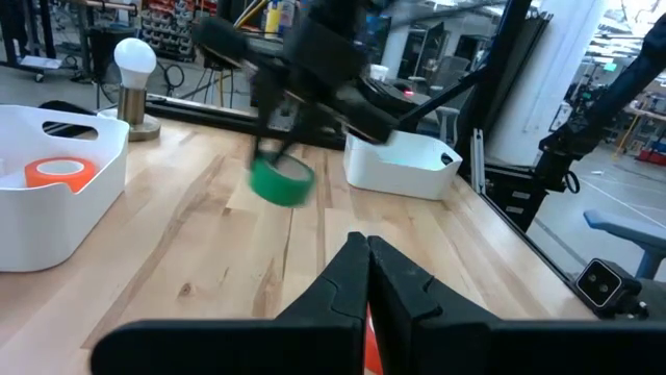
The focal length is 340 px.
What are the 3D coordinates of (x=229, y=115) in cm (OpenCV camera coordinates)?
(-23.6, -16.8, 74.5)

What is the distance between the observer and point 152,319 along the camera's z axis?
273 mm

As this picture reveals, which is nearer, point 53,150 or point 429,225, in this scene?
point 53,150

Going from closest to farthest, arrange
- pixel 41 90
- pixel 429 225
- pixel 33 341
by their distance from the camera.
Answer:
pixel 33 341 < pixel 429 225 < pixel 41 90

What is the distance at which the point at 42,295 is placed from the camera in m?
0.270

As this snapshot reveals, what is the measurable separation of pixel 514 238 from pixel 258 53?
0.486 meters

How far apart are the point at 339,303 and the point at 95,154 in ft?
1.482

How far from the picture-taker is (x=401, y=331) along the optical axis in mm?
68

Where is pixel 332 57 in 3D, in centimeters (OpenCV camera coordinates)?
(-0.3, -10.7, 27.0)

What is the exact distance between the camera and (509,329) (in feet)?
0.115

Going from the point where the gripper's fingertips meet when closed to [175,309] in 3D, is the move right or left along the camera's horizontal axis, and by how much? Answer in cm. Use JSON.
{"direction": "left", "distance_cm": 14.8}

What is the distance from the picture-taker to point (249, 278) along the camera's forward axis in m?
0.339

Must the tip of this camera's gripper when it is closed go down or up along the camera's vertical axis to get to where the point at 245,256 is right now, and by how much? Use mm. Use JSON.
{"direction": "down", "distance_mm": 53}

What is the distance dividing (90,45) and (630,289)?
385.8 centimetres

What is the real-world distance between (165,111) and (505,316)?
2.308ft

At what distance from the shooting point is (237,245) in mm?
382

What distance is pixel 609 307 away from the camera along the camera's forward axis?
39.1cm

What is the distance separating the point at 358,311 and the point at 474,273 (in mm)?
418

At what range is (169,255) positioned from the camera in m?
0.344

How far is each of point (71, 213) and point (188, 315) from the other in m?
0.137

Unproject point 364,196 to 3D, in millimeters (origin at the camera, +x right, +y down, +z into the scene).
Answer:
(48, 9, 569)

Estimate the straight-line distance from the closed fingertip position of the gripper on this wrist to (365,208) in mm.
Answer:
422

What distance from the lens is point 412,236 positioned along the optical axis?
0.484 meters

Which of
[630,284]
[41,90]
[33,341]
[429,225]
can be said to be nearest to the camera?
[33,341]

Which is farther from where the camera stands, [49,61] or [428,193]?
[49,61]

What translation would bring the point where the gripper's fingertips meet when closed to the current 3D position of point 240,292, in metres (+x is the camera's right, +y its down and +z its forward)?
(-0.101, 0.078, 0.213)
